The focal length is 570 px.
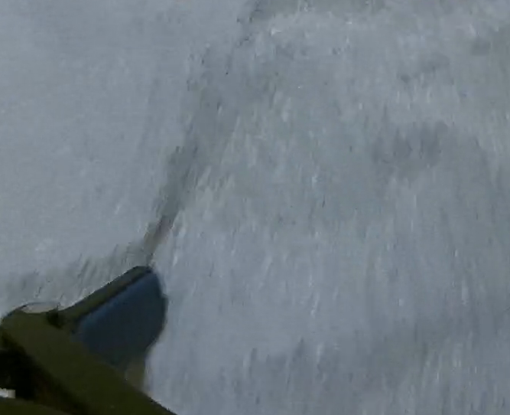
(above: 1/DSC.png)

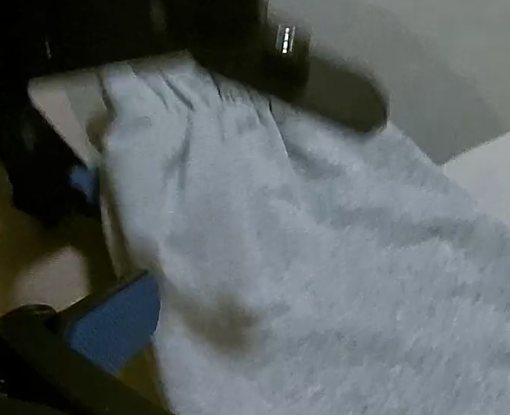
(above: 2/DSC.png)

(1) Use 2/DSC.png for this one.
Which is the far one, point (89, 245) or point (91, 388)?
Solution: Point (89, 245).
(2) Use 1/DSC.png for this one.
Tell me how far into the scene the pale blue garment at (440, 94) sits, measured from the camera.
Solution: 18.2 centimetres.
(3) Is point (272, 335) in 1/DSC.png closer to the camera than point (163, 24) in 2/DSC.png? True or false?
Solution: False.
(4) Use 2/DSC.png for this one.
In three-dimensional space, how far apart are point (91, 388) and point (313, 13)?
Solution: 34.8 centimetres.
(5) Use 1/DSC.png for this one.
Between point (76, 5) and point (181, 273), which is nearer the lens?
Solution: Point (181, 273).
